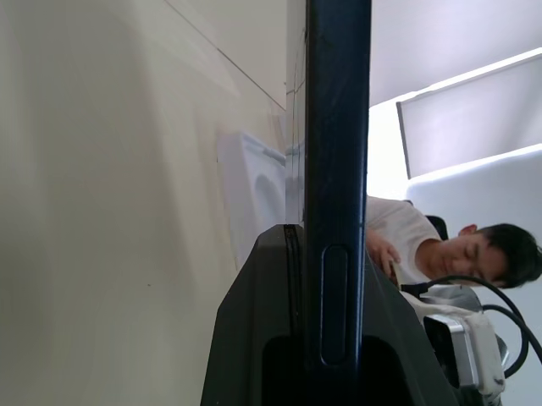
The photo places pixel (215, 117) at a depth of 9.4 inches.
The photo places pixel (220, 199) at a depth of 8.5 inches.
The photo places pixel (262, 98) at a depth of 14.1 inches.
The photo places pixel (263, 106) at a depth of 13.8 inches.
The photo places pixel (229, 208) at a depth of 8.7 inches.
